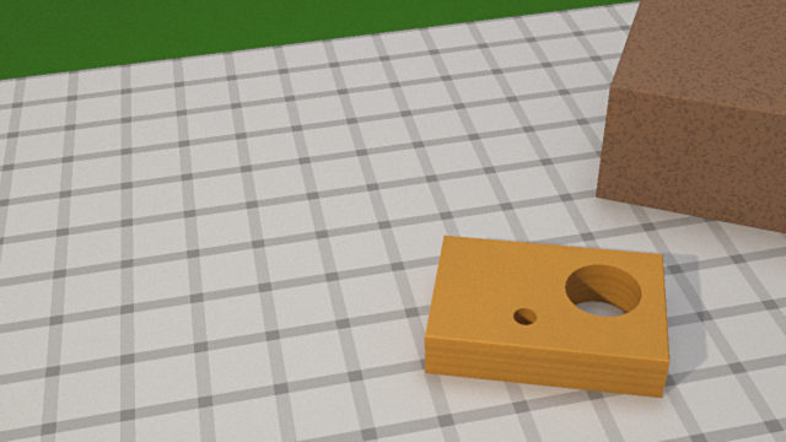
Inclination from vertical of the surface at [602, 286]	0 degrees
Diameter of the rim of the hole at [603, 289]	0.9 inches
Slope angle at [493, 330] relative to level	0 degrees
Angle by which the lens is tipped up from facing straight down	50 degrees
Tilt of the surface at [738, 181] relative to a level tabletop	90 degrees
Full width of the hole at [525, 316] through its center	0.3 inches
